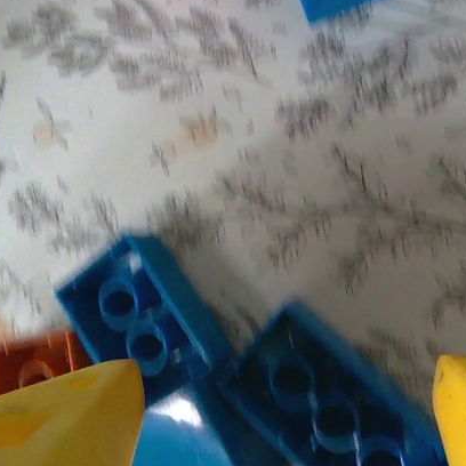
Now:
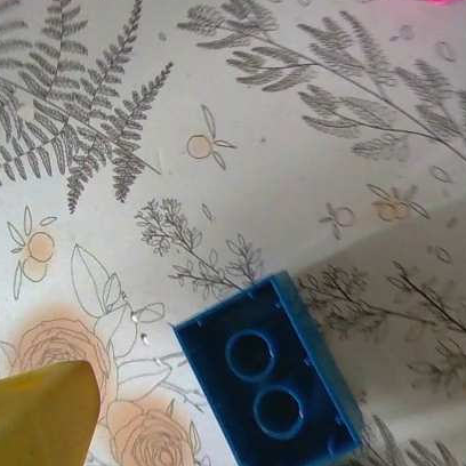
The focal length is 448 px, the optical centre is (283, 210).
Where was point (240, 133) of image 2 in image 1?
[71, 113]
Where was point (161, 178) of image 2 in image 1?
[20, 172]
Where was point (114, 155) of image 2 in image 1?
out of view
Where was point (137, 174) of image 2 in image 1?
[0, 174]
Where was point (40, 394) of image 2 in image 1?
on the gripper
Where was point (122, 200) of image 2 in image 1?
out of view
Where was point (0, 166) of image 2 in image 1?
out of view
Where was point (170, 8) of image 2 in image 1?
out of view
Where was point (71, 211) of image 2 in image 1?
out of view
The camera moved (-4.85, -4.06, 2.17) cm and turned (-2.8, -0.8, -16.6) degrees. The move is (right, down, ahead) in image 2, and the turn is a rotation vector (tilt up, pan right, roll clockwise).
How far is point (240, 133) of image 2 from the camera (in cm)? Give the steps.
In image 1: (71, 113)
Lens distortion: small
With the camera's turn undone = (71, 113) rotated by (2.8, 0.8, 16.6) degrees = (115, 34)
Disparity in x = 115 - 240 = -125 px
Pixels from centre = 115 - 283 = -168 px
Depth = (focal length × move right - pixels from centre × move ahead) / disparity = (448 × (-4.85) - (-168) × 2.17) / (-125) = (-2172.8 - (-364.56)) / (-125) = -1808.24 / (-125) = 14.5 cm
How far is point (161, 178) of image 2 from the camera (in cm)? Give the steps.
In image 1: (20, 172)
Lens distortion: small
With the camera's turn undone = (20, 172) rotated by (2.8, 0.8, 16.6) degrees = (51, 78)
Disparity in x = 51 - 161 = -110 px
Pixels from centre = 51 - 283 = -232 px
Depth = (focal length × move right - pixels from centre × move ahead) / disparity = (448 × (-4.85) - (-232) × 2.17) / (-110) = (-2172.8 - (-503.44)) / (-110) = -1669.36 / (-110) = 15.2 cm
